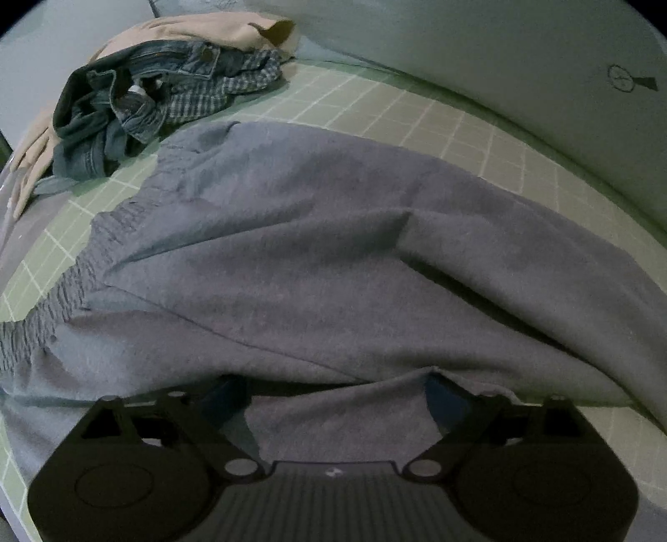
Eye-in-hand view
### Next: the surface at 322,87 or the surface at 594,218, which is closer to the camera?
Closer: the surface at 594,218

### Which of these is closer to the viewer: the surface at 87,198 or the surface at 505,72?
Closer: the surface at 505,72

### What's the range from the camera to the green checked sheet at pixel 417,113? [cm]
Maybe 28 centimetres.

### Need the farther of the surface at 332,234 and the surface at 208,119 from the camera.
The more distant is the surface at 208,119.

